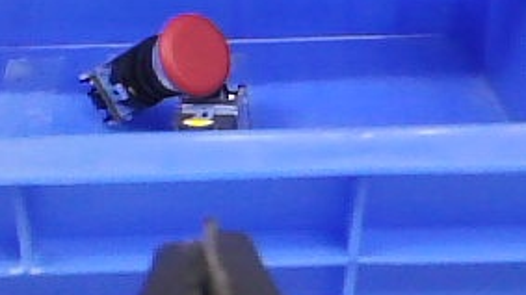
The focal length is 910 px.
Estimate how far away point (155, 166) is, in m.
0.18
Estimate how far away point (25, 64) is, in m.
0.50
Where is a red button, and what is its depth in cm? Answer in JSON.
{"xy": [190, 45], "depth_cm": 40.6}
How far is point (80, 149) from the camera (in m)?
0.18
